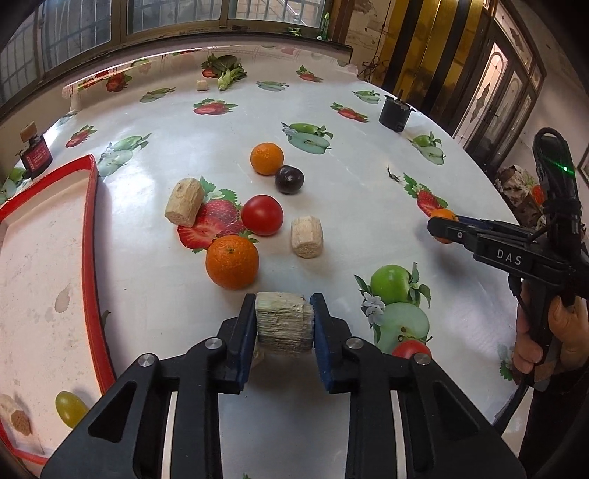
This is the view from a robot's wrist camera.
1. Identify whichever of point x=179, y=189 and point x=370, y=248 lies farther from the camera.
point x=370, y=248
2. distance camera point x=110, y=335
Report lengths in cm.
11.6
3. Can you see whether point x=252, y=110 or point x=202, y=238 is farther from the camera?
point x=252, y=110
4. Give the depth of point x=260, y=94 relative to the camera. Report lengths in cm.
38.6
